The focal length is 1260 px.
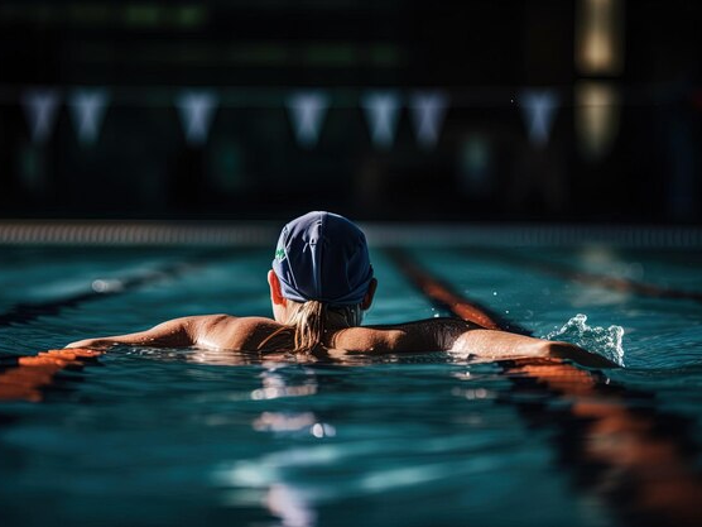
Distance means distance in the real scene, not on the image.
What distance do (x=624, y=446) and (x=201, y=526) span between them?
39.6 inches

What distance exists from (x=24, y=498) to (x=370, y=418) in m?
1.04

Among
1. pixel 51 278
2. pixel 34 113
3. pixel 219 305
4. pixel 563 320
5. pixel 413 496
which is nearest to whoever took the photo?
pixel 413 496

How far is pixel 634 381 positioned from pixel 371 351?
2.61 feet

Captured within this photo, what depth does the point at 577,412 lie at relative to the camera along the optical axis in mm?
3116

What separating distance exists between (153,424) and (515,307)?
13.0ft

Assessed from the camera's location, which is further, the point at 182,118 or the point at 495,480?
the point at 182,118

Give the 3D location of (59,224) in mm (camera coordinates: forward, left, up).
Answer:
(14502, 3349, 450)

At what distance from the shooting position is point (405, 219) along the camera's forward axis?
658 inches

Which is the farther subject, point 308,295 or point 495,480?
point 308,295

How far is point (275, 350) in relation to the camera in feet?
12.8

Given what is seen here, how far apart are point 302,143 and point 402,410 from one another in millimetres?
18294

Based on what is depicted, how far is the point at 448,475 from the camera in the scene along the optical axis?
252 centimetres

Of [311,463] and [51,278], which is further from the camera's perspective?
[51,278]

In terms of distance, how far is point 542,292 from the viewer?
7866 mm

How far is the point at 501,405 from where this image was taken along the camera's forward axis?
3.30 m

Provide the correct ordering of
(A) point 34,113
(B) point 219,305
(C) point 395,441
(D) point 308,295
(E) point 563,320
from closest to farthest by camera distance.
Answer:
(C) point 395,441 < (D) point 308,295 < (E) point 563,320 < (B) point 219,305 < (A) point 34,113

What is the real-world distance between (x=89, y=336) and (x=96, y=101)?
31.3ft

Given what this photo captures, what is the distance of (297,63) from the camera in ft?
68.6

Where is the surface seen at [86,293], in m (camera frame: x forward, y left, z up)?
(7.53, 1.58, -0.18)

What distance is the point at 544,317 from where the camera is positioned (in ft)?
20.5

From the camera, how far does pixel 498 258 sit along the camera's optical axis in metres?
11.4

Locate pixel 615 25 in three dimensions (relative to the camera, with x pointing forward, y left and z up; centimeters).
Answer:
(2004, -419, 376)
